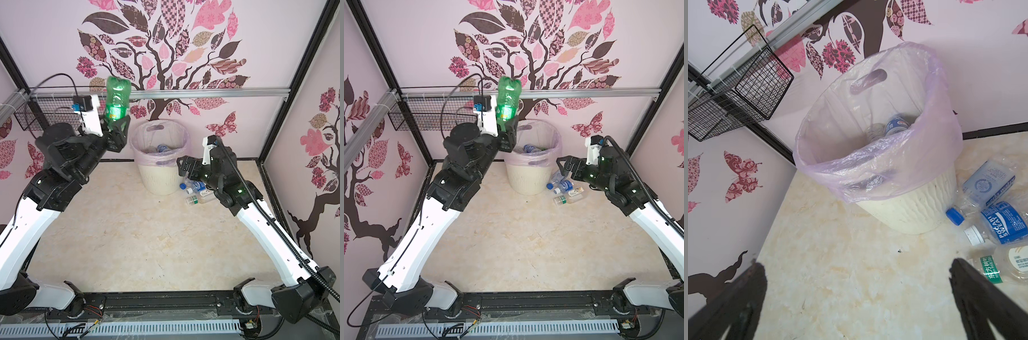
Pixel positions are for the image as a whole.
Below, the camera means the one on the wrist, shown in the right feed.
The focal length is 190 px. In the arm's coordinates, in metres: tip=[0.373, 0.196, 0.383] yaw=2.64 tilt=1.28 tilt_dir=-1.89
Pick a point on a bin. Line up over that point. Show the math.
Bin: at (903, 212)
Going straight down, the gripper lands at: (965, 330)
Error right in the image ≈ -0.030 m
Error up in the image ≈ 0.148 m
Image right, in the arm's axes = (cos(yaw), sin(yaw)) = (cos(2.64), sin(2.64)) = (-0.877, 0.481)
Image up, in the arm's axes = (-sin(yaw), cos(yaw)) = (-0.481, -0.877)
Move = error right * image right + error up * image up = -0.030 * (-0.877, 0.481) + 0.148 * (-0.481, -0.877) = (-0.045, -0.144) m
Target = tip + move = (0.373, 0.196) + (-0.045, -0.144) = (0.328, 0.052) m
Distance to move = sqrt((-0.045)^2 + (-0.144)^2) = 0.151 m
Lined up to begin with (within 0.02 m)? 0.151 >= 0.02, so no
